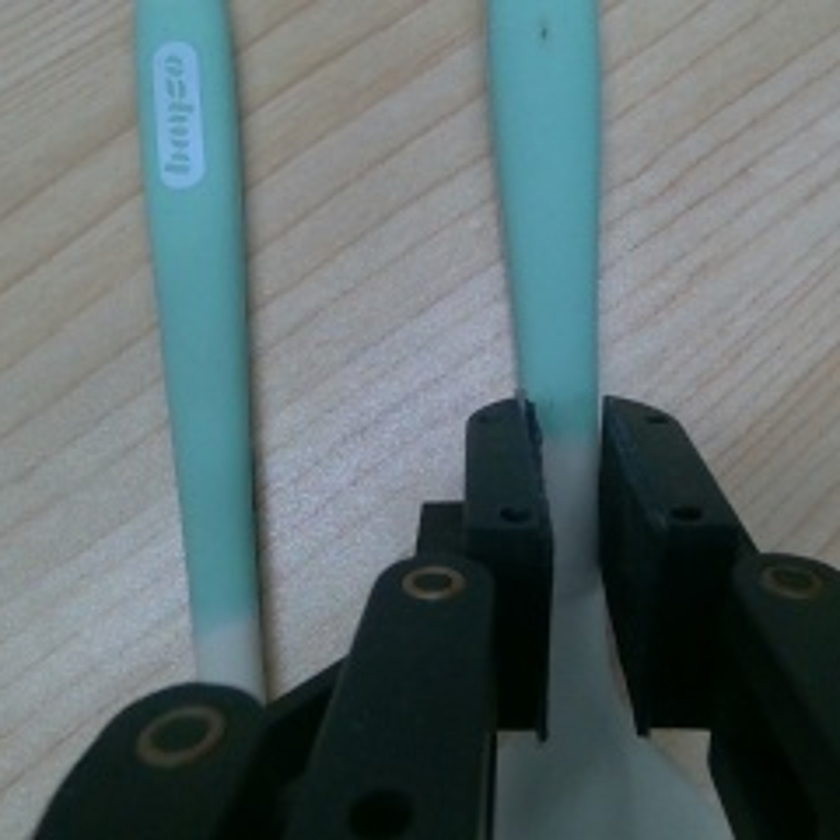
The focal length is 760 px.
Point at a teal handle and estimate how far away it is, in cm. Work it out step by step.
Location: (183, 47)
Opposite edges: (161, 350), (245, 345)
Size in pixels = √((245 − 161)² + (350 − 345)²) = 84 px
True size ≈ 1.3 cm
Depth = focal length × true size ÷ size in pixels = 760 × 1.3 ÷ 84 = 11.8 cm
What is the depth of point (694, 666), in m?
0.077
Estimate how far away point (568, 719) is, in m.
0.091
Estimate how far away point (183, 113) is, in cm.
11.6
